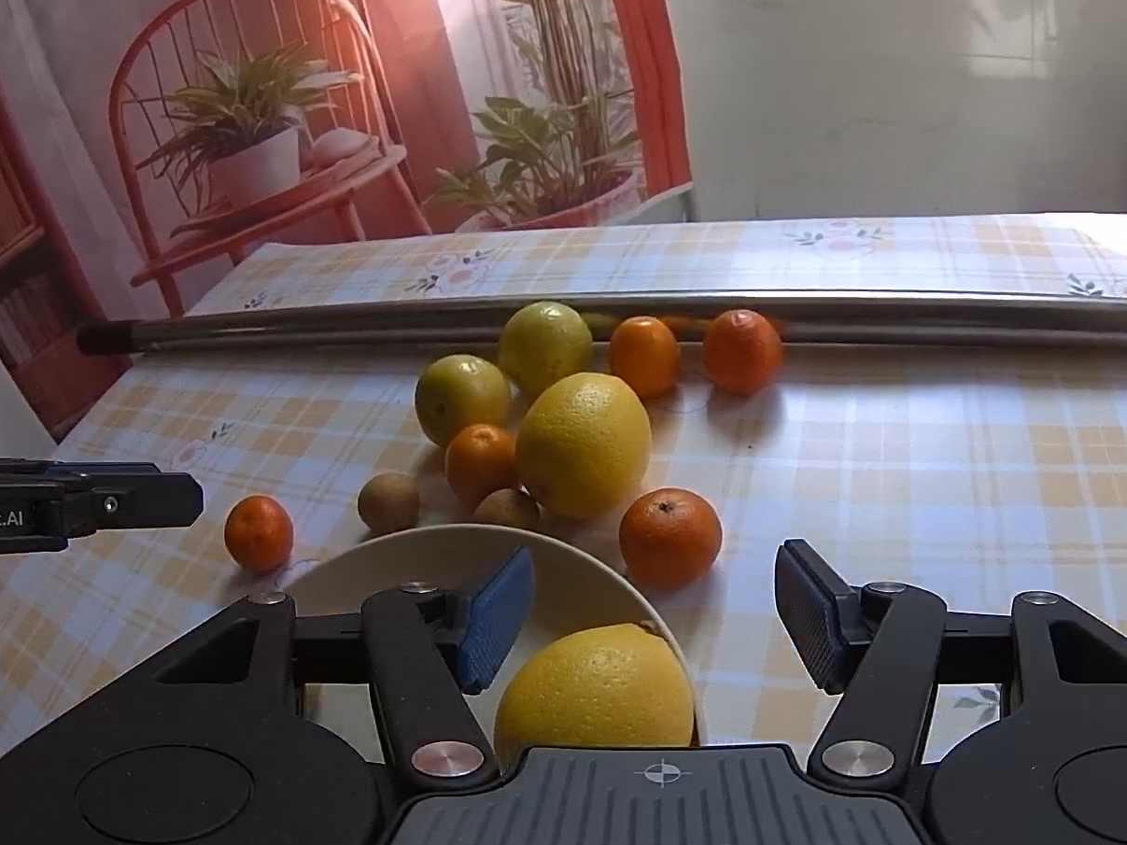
Sweeping a sheet leftward across the whole view, which ends up covered last: the green-yellow fruit seen at 460,389 or the small orange seen at 641,347? the green-yellow fruit
From the camera's view, which side of the small orange seen at 641,347 should you push, left or right, to slide it toward the green-yellow fruit seen at 460,389? right
